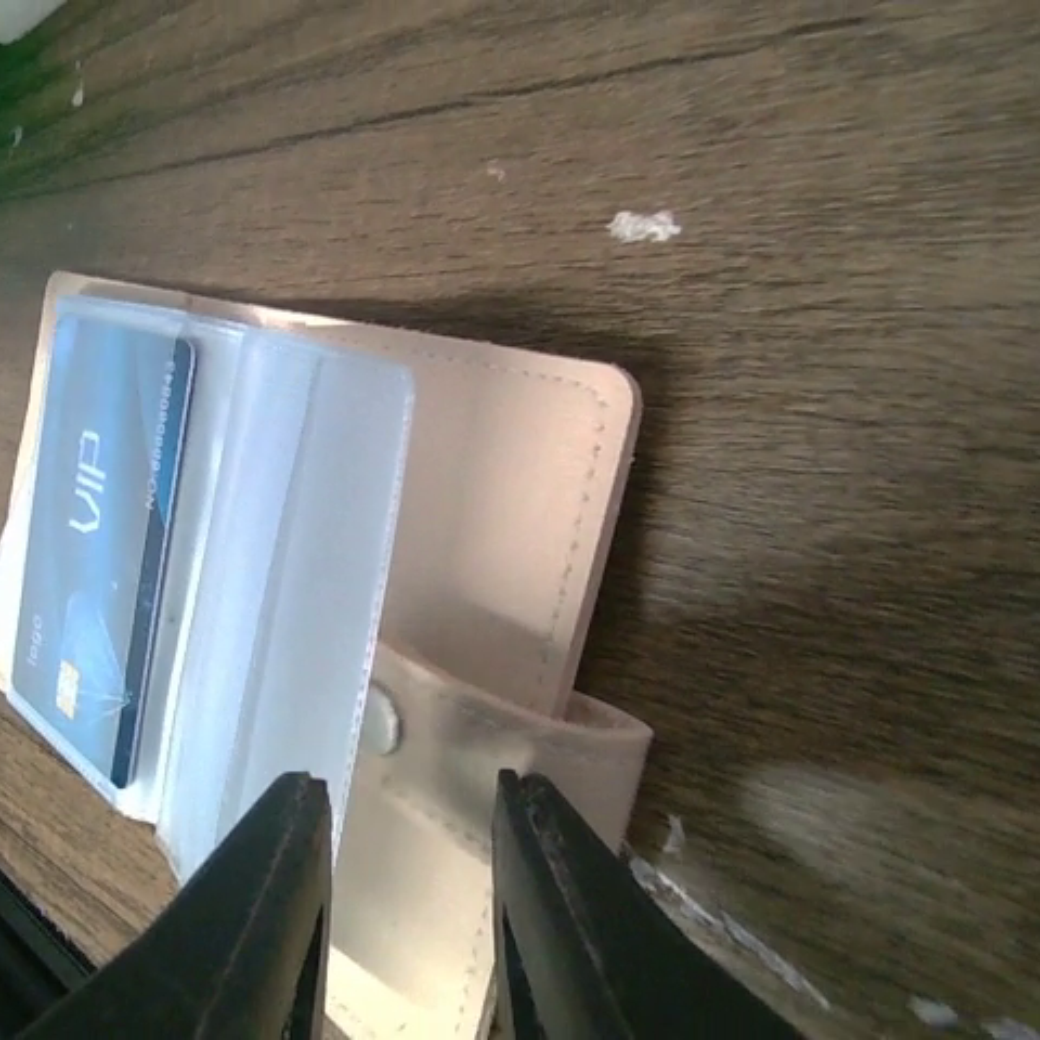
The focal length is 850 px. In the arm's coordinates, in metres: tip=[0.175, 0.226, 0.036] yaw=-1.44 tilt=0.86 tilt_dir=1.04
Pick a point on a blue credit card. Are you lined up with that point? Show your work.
Blue credit card: at (115, 380)
Spot straight below the gripper: (471, 805)
Offset right in the image ≈ -0.085 m
Offset up in the image ≈ 0.065 m
Image right, in the arm's axes = (cos(yaw), sin(yaw)) = (cos(-1.44), sin(-1.44)) = (0.130, -0.991)
Image up, in the arm's axes = (-sin(yaw), cos(yaw)) = (0.991, 0.130)
Move = offset right × image right + offset up × image up = -0.085 × (0.130, -0.991) + 0.065 × (0.991, 0.130) = (0.053, 0.093) m
New position = tip + move = (0.175, 0.226) + (0.053, 0.093) = (0.228, 0.319) m
Length of the move = √(0.053² + 0.093²) = 0.107 m
Lined up (within 0.02 m)? 0.107 ≥ 0.02, so no
